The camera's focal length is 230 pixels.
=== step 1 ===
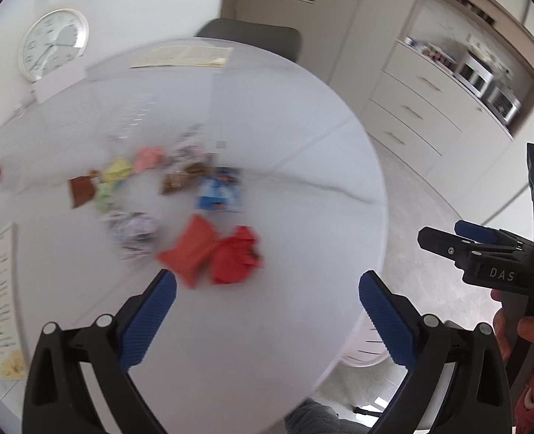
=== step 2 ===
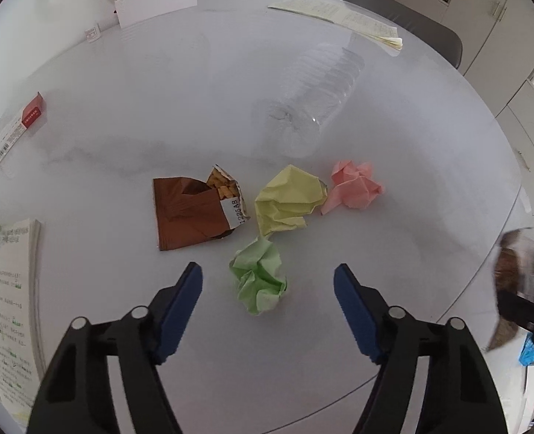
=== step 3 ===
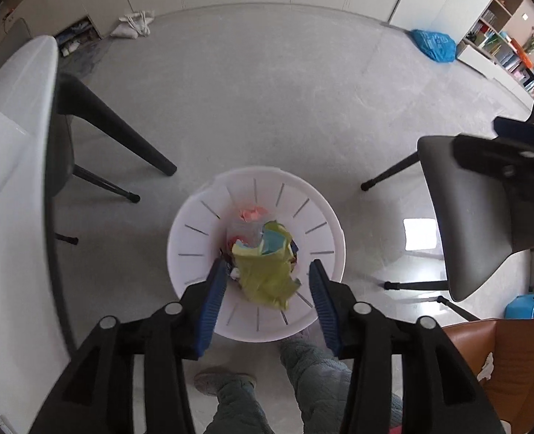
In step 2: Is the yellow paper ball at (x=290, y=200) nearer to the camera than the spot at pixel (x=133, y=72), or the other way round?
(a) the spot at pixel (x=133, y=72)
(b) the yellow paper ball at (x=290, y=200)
b

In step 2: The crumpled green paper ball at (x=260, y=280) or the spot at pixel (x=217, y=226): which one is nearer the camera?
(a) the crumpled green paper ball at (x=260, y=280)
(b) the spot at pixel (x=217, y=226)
a

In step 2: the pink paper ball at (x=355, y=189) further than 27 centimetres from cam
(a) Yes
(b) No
b

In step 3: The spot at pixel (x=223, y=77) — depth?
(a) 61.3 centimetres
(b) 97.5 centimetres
b

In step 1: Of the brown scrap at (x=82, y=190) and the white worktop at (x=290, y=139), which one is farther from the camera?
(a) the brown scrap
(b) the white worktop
b

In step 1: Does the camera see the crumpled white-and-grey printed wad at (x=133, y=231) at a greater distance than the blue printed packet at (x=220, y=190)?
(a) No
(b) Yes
a

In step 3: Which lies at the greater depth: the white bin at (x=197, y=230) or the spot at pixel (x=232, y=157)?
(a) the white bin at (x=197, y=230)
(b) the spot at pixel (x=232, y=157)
b

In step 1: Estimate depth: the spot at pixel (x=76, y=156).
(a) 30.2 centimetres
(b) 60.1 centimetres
a

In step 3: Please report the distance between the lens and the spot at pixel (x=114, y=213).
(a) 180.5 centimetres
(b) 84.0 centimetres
b

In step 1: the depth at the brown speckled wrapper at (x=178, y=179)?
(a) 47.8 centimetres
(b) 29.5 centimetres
b

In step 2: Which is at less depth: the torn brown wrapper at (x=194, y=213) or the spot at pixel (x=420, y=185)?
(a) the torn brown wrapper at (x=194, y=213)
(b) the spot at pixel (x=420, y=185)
a

